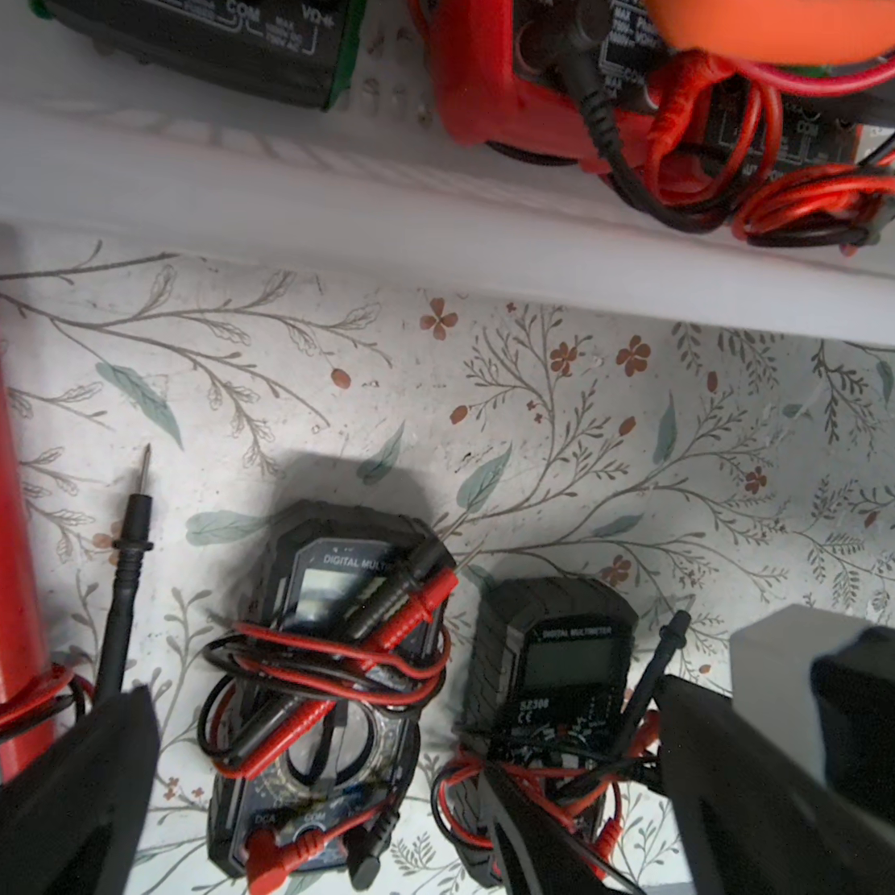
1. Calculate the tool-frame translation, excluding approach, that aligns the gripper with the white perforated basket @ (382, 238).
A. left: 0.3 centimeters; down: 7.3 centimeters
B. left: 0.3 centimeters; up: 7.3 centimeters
B. left: 0.3 centimeters; up: 7.3 centimeters
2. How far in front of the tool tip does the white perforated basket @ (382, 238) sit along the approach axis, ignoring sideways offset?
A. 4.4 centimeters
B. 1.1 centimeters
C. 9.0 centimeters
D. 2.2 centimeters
D. 2.2 centimeters
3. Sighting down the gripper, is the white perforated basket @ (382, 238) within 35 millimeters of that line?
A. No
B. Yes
A. No
